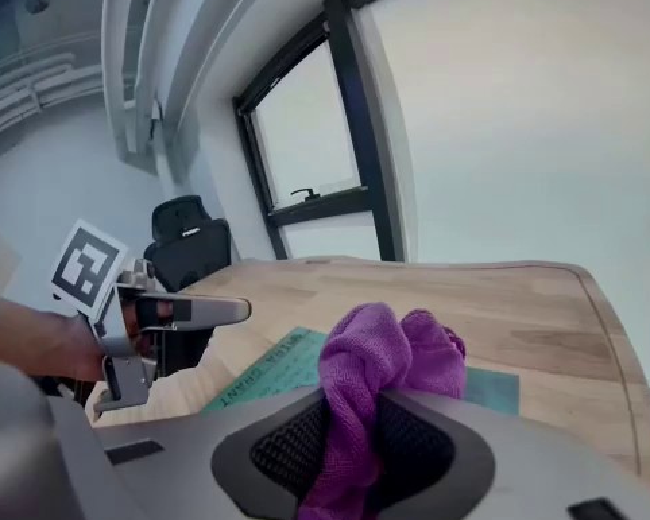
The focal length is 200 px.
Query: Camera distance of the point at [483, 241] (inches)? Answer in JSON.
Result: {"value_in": 23.7}
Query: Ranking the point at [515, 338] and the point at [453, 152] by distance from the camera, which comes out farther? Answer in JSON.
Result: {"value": "point at [453, 152]"}
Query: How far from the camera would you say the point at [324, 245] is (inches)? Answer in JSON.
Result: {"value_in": 45.8}
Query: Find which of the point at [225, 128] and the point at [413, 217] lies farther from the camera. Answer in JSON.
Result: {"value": "point at [225, 128]"}
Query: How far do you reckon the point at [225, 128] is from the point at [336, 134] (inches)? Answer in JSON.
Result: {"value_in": 31.4}
